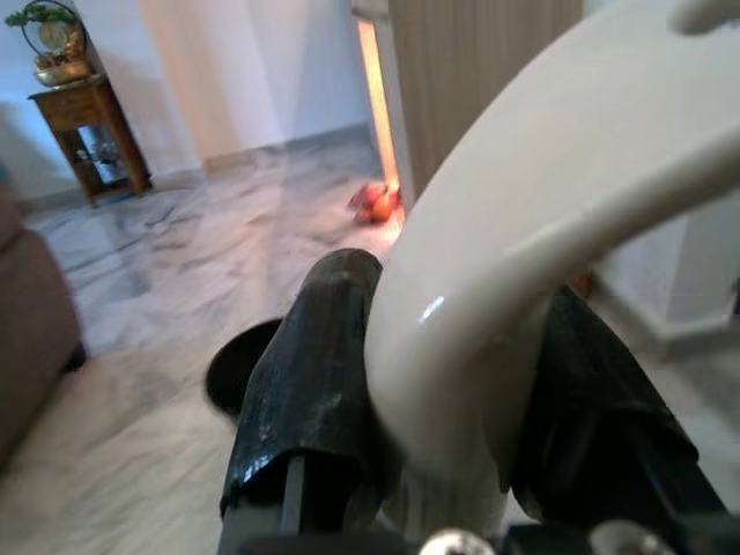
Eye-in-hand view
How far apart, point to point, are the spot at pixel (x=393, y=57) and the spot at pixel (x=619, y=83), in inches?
Close to 43.9 inches.

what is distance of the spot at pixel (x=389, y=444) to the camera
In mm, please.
The spot at pixel (x=389, y=444) sits about 62 millimeters away.

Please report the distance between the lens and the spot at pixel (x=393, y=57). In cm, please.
Somewhere near 107.9 centimeters.

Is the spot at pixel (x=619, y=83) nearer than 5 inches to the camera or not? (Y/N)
Y

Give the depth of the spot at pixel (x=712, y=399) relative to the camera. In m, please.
Roughly 0.932 meters.

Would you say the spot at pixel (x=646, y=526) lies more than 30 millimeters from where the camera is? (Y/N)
Y

